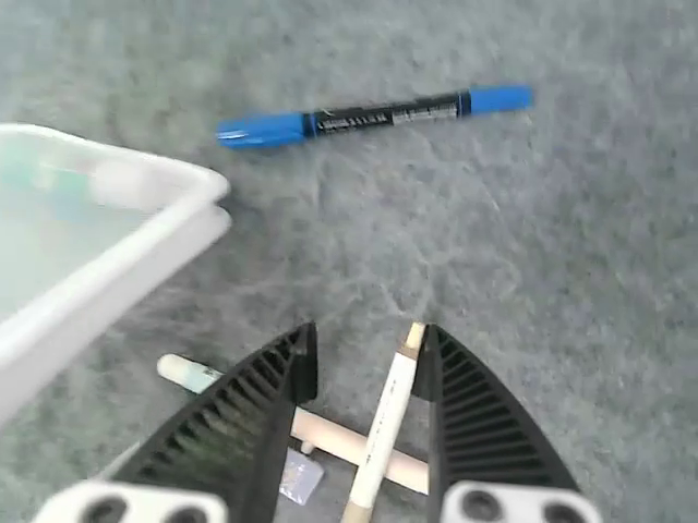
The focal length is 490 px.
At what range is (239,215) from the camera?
9.36 inches

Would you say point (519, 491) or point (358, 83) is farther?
point (358, 83)

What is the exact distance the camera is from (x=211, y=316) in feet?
0.77

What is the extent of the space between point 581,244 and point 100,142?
0.24 meters

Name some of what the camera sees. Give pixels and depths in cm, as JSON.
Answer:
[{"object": "long cream stick", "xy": [384, 430], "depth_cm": 19.6}, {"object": "shorter cream stick", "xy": [333, 437], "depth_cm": 21.4}, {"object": "blue pen", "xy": [371, 114], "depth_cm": 23.3}]

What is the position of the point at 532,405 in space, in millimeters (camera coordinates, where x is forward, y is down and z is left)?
(212, 62, -75)

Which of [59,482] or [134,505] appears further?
[59,482]

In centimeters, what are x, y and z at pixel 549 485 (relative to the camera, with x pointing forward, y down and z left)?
(7.9, 3.6, -3.1)

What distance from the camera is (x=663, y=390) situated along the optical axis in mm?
206

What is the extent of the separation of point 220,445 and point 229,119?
0.629 feet

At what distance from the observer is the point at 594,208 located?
217 mm

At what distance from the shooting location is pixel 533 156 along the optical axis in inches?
8.79

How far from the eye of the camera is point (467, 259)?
0.725 ft

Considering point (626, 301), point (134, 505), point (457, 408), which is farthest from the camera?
point (626, 301)

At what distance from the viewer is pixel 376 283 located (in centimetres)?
22.5

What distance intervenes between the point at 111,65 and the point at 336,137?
5.06 inches

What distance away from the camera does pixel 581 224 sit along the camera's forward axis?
217 millimetres

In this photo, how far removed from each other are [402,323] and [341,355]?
0.03m
